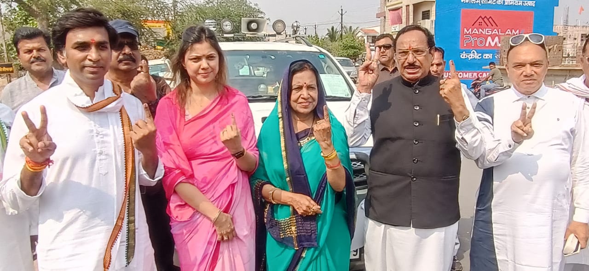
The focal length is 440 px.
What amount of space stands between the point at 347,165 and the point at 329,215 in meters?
0.30

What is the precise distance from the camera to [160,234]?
2957 millimetres

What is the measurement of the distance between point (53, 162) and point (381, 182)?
1627 mm

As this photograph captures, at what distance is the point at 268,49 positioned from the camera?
15.6 feet

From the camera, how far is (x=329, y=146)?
2225 millimetres

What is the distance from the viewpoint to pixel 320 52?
505 cm

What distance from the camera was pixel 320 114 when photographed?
2512mm

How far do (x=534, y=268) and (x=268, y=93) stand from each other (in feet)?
8.73

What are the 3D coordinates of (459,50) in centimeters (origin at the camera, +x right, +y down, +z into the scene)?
(524, -268, 1379)

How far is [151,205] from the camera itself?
2.88 metres

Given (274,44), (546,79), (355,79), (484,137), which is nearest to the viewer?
(484,137)

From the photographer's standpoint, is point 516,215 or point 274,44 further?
point 274,44

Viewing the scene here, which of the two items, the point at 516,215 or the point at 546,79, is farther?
the point at 546,79

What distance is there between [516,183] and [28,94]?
3.73m

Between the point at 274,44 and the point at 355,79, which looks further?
the point at 355,79

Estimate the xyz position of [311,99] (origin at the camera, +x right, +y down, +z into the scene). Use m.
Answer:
(0.09, -0.21, 2.46)

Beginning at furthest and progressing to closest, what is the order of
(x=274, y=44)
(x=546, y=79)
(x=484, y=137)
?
(x=546, y=79)
(x=274, y=44)
(x=484, y=137)

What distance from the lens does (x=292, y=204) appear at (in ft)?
7.83

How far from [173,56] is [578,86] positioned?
8.09 feet

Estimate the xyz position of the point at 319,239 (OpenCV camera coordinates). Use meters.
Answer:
(0.14, 0.59, 2.45)

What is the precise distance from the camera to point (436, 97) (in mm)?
2371

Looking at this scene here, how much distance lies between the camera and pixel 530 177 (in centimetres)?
234

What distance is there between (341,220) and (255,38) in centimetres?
398
